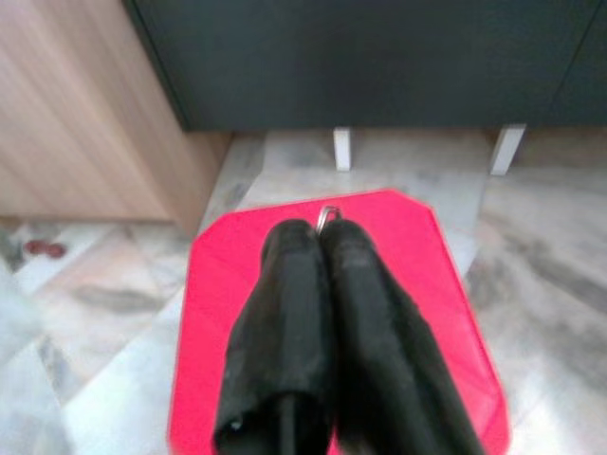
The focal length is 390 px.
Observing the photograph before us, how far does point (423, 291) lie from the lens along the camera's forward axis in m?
0.343

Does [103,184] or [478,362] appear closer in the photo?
[478,362]

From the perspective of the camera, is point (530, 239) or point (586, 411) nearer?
point (586, 411)

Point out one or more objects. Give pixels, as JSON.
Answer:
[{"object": "small metal ring", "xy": [327, 215]}]

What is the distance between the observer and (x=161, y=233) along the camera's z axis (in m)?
1.025

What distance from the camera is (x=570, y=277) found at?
804 mm

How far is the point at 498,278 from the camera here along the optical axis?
824 mm

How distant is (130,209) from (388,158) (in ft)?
2.262

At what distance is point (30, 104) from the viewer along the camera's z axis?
689 mm

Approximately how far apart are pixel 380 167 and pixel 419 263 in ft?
2.413

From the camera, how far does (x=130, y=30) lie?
72.3 centimetres

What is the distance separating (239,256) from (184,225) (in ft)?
1.937

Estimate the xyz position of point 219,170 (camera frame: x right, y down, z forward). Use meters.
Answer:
(-0.238, -0.160, 1.126)

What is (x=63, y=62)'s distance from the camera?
0.602 metres

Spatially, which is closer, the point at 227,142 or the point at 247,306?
the point at 247,306

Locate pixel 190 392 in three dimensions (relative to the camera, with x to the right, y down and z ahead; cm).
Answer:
(-9.3, 14.1, 32.2)

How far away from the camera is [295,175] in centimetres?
108.8

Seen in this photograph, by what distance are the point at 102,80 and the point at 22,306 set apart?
63.7 centimetres
